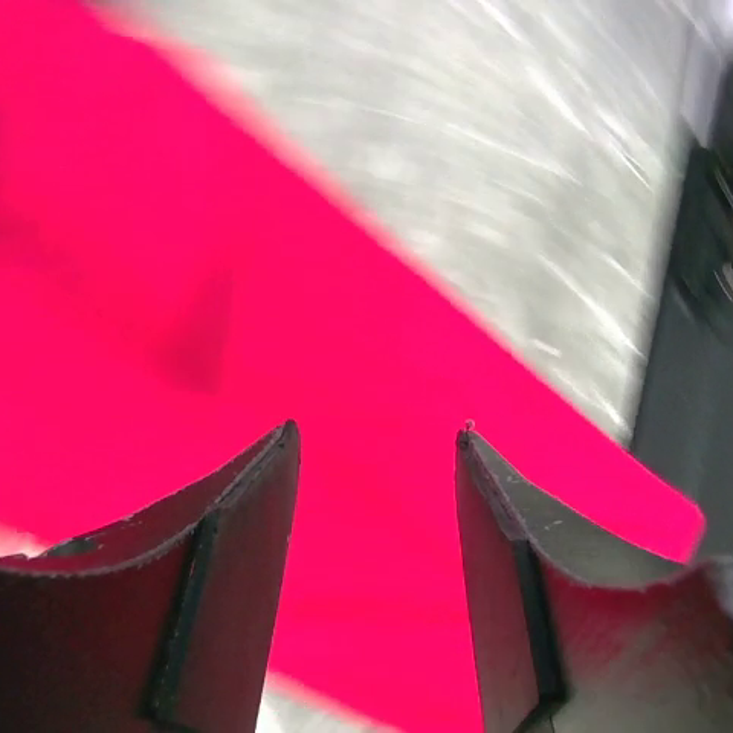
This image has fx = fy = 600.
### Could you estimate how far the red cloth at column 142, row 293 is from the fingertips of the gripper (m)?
Close to 0.177 meters.

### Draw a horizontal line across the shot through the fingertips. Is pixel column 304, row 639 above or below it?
Pixel column 304, row 639 appears below the fingertips in the shot.

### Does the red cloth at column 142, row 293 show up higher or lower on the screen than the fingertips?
The red cloth at column 142, row 293 is higher in the frame.

